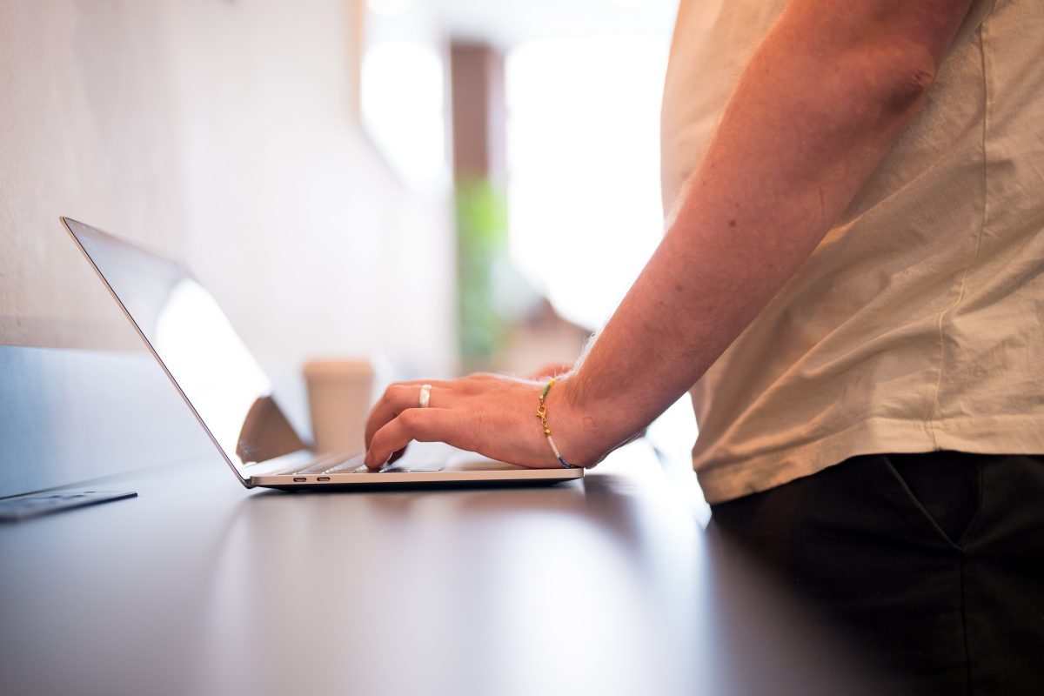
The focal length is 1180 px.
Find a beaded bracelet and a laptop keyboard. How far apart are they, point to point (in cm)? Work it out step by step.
Beaded bracelet: at (544, 424), depth ≈ 68.6 cm
Laptop keyboard: at (405, 464), depth ≈ 79.1 cm
Difference across the image ≈ 9.7 cm
Depth difference = 79.1 − 68.6 = 10.5 cm
Total distance = √(difference across the image² + depth difference²) = √(9.7² + 10.5²) = 14.3 cm
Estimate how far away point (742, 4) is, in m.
0.700
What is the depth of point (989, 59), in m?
0.567
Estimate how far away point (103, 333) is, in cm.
88.4
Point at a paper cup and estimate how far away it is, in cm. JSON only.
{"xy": [339, 403], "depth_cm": 111.2}
